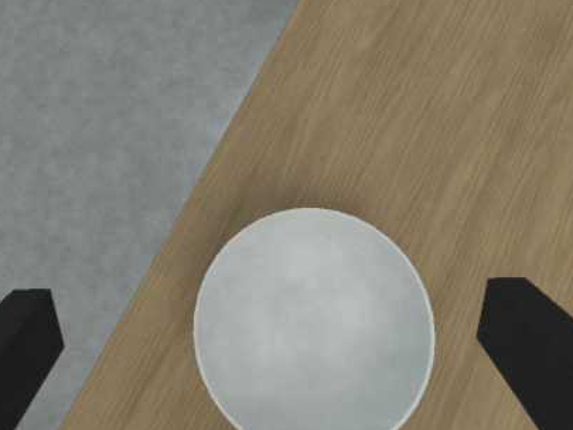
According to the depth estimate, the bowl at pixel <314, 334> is 15 inches from the camera.
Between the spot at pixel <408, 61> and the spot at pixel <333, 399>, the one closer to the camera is the spot at pixel <333, 399>.
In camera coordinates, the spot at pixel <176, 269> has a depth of 16 inches.
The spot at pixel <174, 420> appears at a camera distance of 15 inches.
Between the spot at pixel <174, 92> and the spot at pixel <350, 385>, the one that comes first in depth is the spot at pixel <350, 385>.
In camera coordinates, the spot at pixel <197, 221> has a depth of 16 inches.
